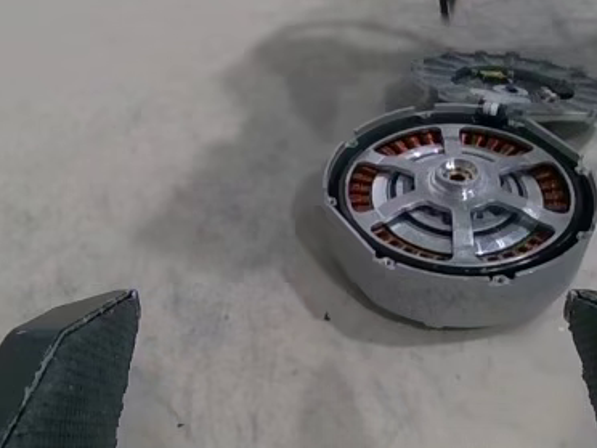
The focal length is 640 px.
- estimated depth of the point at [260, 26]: 36.6 cm.
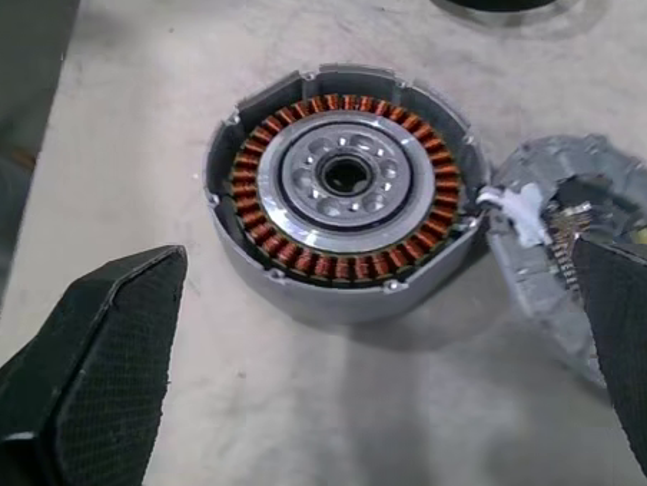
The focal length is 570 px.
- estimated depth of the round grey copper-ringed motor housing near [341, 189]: 19.2 cm.
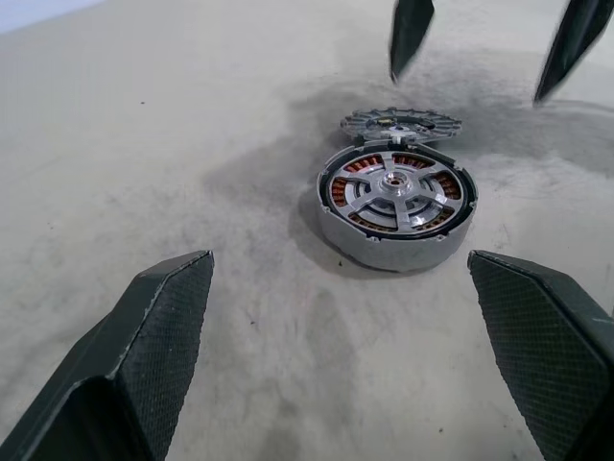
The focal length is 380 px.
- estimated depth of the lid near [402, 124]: 28.7 cm.
